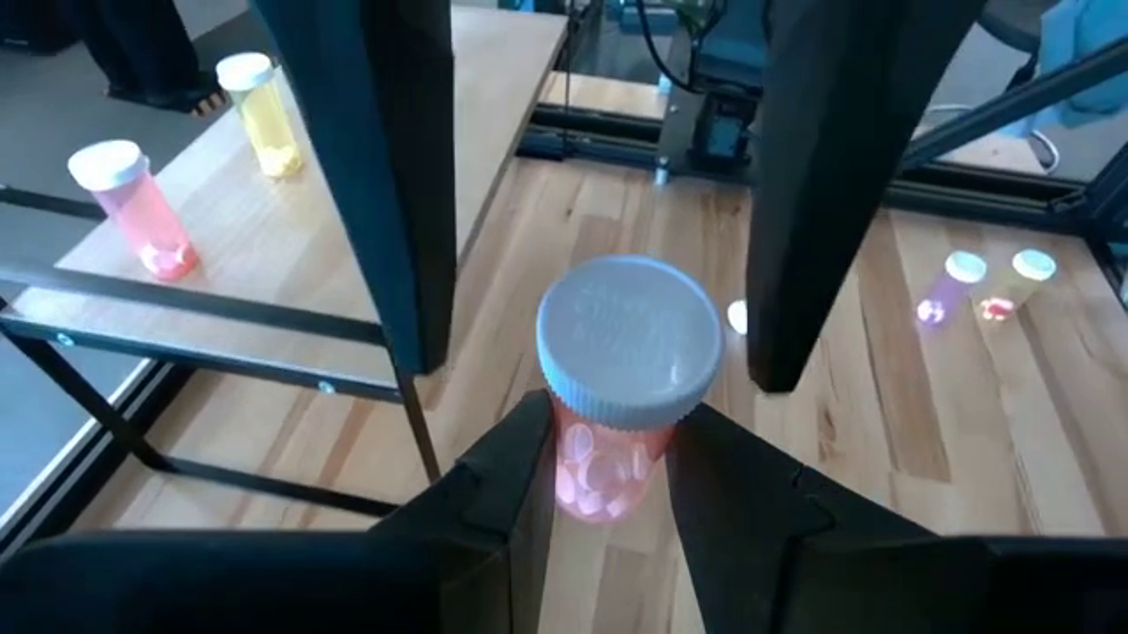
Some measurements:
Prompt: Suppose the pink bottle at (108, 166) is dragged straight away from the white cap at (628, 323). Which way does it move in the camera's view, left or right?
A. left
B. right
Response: A.

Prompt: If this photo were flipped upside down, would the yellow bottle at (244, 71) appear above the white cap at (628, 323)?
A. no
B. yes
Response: A.

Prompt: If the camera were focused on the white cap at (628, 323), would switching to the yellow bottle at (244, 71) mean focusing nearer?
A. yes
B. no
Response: B.

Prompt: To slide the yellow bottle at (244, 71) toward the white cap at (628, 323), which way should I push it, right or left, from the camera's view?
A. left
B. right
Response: B.

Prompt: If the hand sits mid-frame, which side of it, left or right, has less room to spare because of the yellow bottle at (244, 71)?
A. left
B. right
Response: A.

